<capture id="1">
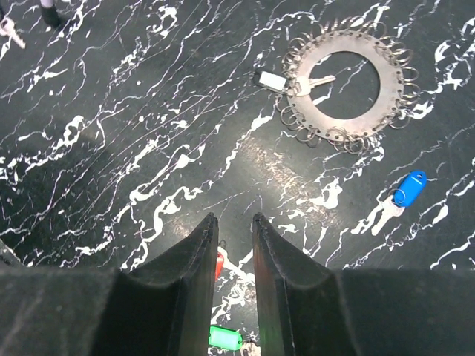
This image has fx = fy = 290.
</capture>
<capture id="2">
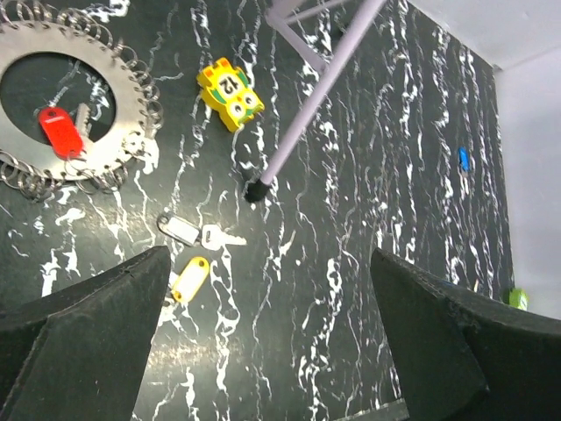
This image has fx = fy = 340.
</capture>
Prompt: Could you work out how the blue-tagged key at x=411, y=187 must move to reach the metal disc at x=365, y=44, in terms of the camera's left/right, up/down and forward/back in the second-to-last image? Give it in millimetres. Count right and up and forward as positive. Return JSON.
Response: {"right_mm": -48, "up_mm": 175, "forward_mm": 15}

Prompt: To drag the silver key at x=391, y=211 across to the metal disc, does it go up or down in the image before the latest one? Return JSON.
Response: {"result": "up"}

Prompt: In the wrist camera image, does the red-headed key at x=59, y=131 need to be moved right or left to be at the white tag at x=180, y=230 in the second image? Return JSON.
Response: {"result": "right"}

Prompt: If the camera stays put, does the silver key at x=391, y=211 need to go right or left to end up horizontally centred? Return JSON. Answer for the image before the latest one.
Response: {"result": "left"}

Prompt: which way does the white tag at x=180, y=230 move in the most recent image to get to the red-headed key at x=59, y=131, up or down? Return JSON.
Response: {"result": "up"}

